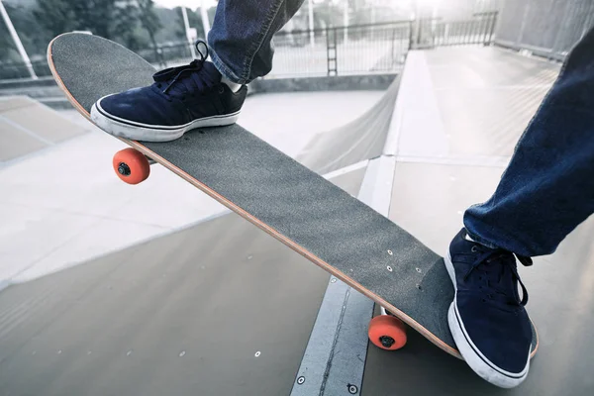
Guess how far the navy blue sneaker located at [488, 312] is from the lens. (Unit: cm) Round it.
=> approx. 44 cm
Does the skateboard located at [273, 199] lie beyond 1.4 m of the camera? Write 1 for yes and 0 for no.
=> 0
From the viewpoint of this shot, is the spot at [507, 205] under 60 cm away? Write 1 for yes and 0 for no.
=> 1
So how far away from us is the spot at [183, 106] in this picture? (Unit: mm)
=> approx. 579 mm
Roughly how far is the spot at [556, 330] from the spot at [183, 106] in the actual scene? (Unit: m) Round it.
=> approx. 0.62 m
